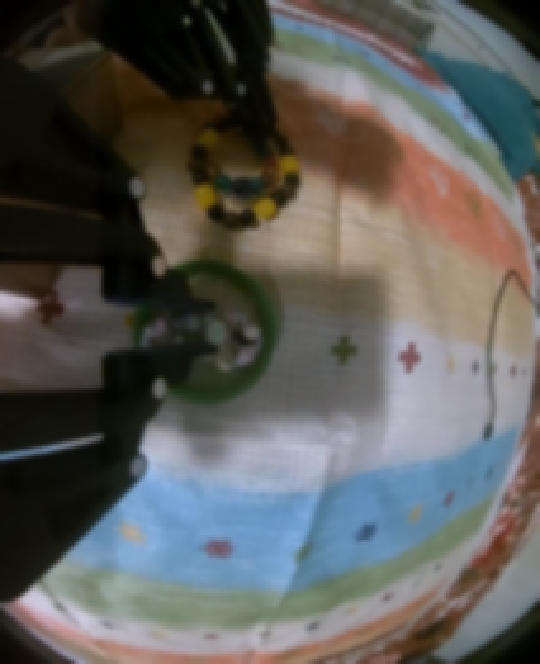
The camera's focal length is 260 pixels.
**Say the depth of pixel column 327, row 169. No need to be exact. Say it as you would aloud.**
Fifteen centimetres

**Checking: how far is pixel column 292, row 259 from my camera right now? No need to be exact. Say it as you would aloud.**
Fourteen centimetres

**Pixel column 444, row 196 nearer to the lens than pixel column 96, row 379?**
No

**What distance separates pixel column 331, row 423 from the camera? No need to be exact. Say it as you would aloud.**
Fourteen centimetres

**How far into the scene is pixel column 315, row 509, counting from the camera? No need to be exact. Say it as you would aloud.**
Thirteen centimetres

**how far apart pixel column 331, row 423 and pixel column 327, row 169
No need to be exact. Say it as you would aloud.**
Seventeen centimetres

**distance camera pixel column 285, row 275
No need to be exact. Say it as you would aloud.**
Fourteen centimetres

